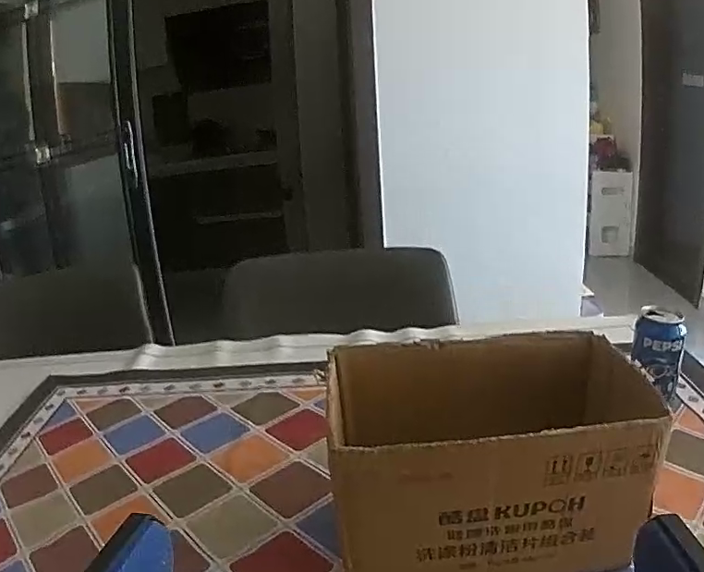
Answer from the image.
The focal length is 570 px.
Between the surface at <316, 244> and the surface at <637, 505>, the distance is 1.56 meters.
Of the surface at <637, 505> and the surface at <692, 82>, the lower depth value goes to the surface at <637, 505>.
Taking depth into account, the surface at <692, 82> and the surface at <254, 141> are 2.51 meters apart.
